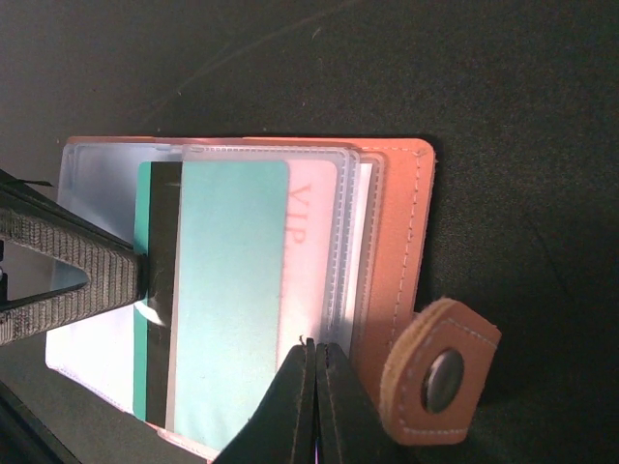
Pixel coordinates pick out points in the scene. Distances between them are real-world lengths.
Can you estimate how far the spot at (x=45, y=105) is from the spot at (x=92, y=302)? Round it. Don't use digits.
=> thirteen centimetres
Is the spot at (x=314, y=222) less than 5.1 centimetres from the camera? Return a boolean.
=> false
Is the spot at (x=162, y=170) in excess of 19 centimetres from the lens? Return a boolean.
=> false
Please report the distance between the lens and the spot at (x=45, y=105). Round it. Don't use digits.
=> nineteen centimetres
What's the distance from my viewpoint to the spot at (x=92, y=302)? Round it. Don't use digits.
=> twelve centimetres
